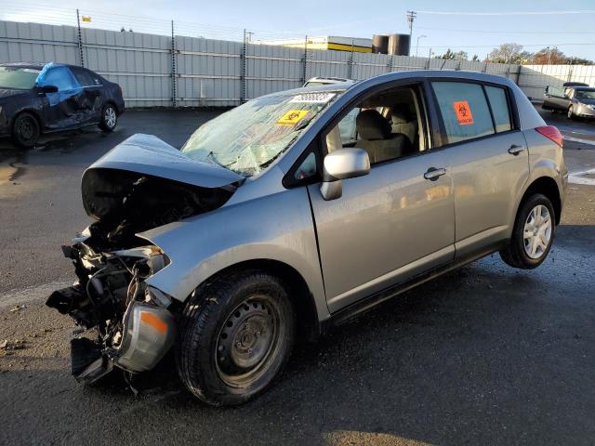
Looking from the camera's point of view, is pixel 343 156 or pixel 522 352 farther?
pixel 522 352

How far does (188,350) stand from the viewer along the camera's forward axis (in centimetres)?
246

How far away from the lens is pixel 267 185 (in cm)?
278

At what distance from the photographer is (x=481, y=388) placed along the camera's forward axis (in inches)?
114

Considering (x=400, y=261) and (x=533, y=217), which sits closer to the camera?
(x=400, y=261)

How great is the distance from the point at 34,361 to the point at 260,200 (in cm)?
180

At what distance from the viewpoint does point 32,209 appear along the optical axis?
6.50 m

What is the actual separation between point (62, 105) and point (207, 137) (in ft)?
29.5

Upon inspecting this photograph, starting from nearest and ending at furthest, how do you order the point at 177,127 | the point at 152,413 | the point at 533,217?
the point at 152,413 < the point at 533,217 < the point at 177,127

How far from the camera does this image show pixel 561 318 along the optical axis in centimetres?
380

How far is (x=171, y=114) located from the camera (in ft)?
58.8

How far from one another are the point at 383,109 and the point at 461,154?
2.23 ft

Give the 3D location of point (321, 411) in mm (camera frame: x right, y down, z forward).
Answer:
(128, 1016, 2688)

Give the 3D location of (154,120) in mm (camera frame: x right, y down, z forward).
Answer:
(-4562, -3284, 15914)

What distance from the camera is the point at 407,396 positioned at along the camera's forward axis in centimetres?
282

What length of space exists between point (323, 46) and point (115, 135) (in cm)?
1767

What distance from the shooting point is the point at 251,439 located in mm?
2475

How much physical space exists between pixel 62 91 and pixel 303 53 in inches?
572

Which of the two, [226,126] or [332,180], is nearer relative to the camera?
[332,180]

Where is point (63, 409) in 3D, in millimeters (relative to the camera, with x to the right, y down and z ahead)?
(-1255, 1000, 2672)

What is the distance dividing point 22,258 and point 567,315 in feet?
15.9

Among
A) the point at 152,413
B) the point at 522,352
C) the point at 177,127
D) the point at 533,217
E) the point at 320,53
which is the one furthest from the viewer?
the point at 320,53

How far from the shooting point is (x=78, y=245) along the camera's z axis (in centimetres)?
312
